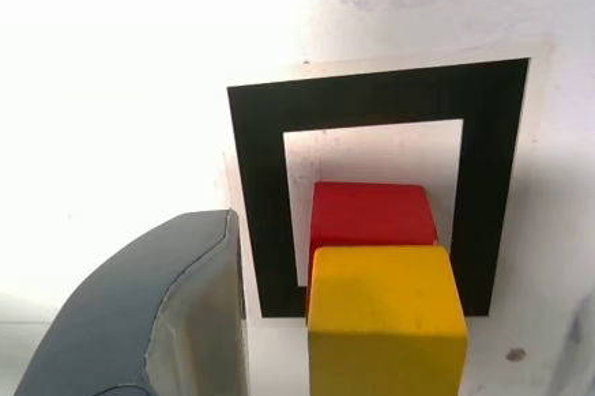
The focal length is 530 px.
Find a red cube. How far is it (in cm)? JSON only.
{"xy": [351, 212], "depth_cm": 18.1}
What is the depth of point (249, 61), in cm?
18.0
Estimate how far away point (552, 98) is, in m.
0.17
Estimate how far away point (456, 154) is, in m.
0.19
